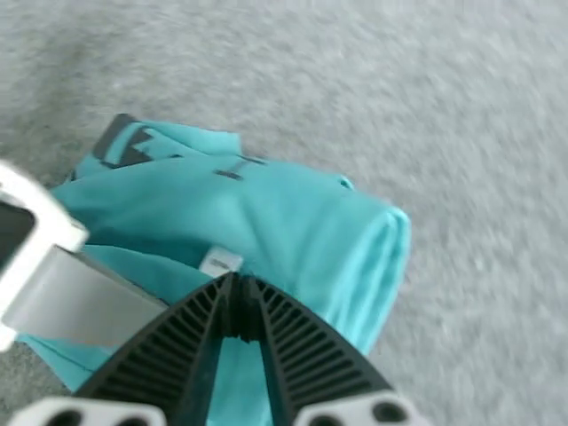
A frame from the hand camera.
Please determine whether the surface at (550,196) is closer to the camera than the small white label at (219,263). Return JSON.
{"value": false}
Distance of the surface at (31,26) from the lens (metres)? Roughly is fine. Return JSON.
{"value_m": 0.28}
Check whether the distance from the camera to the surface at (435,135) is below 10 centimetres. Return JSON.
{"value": false}
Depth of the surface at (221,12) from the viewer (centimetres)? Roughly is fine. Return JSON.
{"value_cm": 28}
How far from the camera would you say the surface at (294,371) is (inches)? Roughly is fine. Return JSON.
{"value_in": 3}
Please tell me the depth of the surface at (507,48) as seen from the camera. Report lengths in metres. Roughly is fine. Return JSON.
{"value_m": 0.26}
